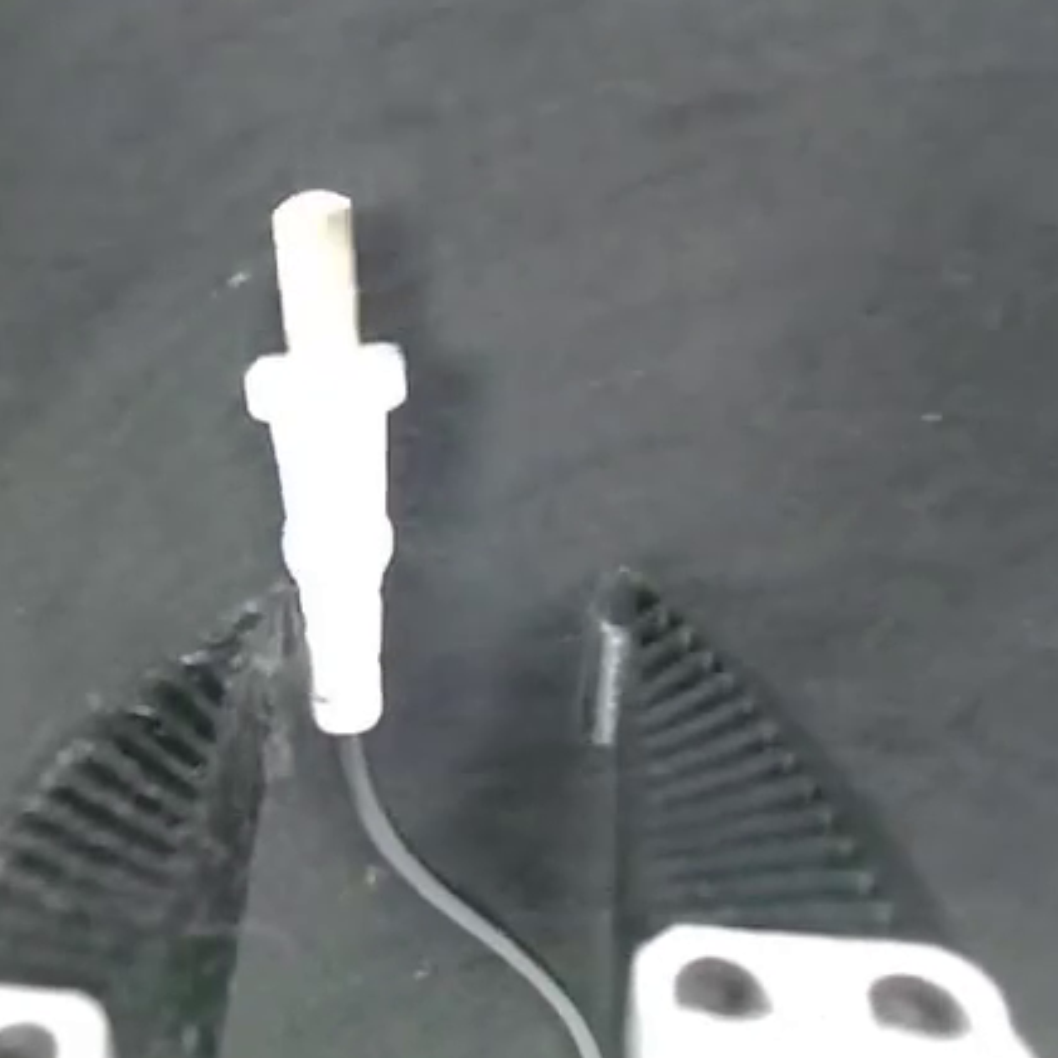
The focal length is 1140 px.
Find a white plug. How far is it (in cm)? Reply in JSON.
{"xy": [323, 454], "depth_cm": 12.0}
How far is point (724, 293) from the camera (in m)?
0.127
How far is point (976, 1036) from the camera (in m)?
0.072
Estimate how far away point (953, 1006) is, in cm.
7.4
